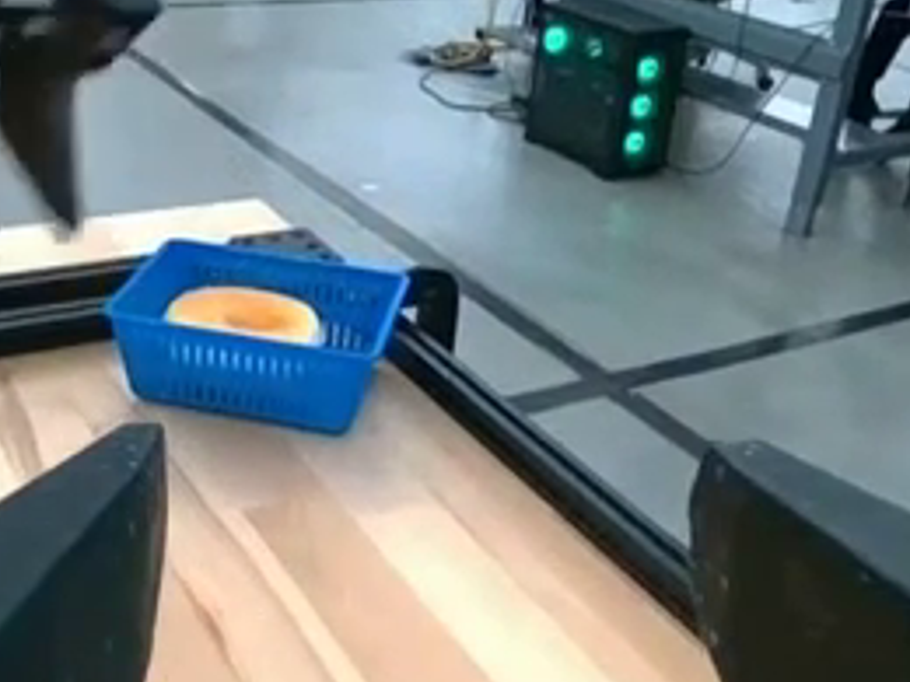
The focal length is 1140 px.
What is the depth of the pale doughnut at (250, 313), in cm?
68.9
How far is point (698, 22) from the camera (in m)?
3.490
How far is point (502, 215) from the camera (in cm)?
327.3
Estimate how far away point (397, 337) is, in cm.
70.6
